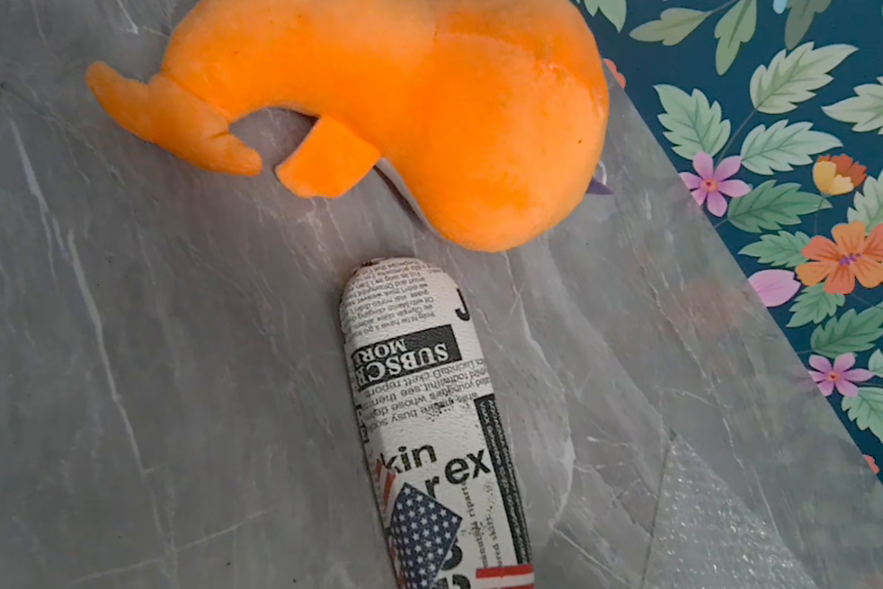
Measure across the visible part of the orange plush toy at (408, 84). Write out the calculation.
Physical size ~ 18.0 cm
Opposite edges: (185, 18), (602, 142)
Size in the image = sqrt((602 - 185)**2 + (142 - 18)**2) = 435 px
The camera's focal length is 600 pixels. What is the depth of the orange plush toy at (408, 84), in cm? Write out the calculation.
Distance = focal length * physical size / size in the image = 600 * 18.0 / 435 = 24.8 cm
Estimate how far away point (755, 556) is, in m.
0.435
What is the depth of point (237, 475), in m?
0.227
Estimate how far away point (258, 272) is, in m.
0.254
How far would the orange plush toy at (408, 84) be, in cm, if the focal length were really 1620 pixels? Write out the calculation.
Distance = focal length * physical size / size in the image = 1620 * 18.0 / 435 = 67.0 cm
